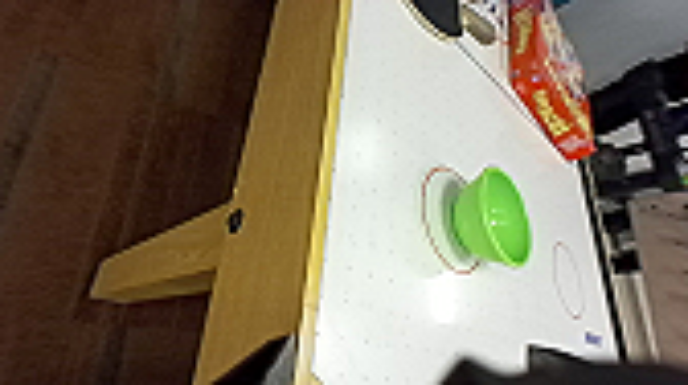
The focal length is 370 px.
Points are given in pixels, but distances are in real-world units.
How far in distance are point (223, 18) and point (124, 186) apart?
696 mm

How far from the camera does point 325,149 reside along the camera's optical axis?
0.290 meters

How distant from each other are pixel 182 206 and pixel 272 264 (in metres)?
0.820

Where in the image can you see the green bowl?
[493, 219]

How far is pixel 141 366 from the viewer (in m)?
0.851

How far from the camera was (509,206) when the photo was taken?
0.451 m

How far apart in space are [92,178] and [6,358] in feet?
1.298

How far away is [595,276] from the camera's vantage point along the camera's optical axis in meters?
0.719

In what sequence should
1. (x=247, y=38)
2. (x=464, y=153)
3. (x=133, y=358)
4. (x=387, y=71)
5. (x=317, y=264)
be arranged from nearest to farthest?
1. (x=317, y=264)
2. (x=387, y=71)
3. (x=464, y=153)
4. (x=133, y=358)
5. (x=247, y=38)

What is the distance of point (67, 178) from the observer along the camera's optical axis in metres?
0.851

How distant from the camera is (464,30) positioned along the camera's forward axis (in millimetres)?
609

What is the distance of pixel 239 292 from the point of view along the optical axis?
30.8 cm

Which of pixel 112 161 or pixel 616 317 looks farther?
pixel 112 161

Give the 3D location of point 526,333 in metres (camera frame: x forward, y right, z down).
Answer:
(0.471, 0.231, 0.179)

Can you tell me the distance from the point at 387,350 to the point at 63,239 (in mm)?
830

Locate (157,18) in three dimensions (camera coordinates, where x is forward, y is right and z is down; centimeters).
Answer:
(111.5, -55.9, -52.4)

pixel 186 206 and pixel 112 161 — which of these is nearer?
pixel 112 161

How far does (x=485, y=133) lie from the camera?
1.829 feet
